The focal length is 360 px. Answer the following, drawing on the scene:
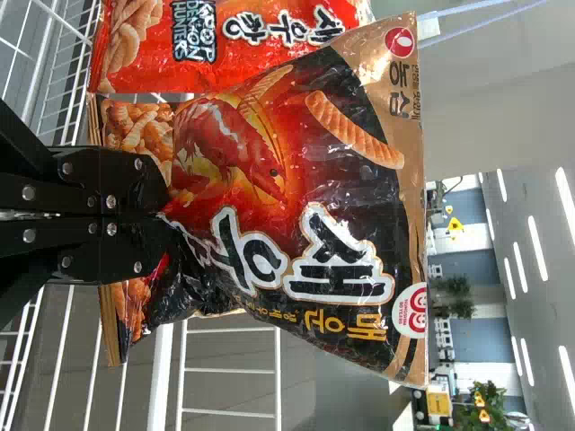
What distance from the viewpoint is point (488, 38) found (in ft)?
4.176

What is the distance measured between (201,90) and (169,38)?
0.040 metres

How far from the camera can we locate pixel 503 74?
1225 mm

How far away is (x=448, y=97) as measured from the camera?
4.247 ft

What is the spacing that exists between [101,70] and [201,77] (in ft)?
0.223

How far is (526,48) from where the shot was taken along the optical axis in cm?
120.8

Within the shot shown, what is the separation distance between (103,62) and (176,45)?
2.05 inches

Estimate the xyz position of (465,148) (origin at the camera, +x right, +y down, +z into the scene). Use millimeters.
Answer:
(795, -297, 1607)

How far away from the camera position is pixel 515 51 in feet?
4.011

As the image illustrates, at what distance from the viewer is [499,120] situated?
4.593 feet

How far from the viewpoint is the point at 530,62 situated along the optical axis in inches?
46.96

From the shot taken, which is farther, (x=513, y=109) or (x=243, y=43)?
(x=513, y=109)

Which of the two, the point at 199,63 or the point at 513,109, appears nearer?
the point at 199,63

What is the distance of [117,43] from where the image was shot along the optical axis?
0.806ft

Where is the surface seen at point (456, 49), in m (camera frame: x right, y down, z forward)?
(0.620, -0.616, 1.317)

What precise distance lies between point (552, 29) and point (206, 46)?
1.418 metres
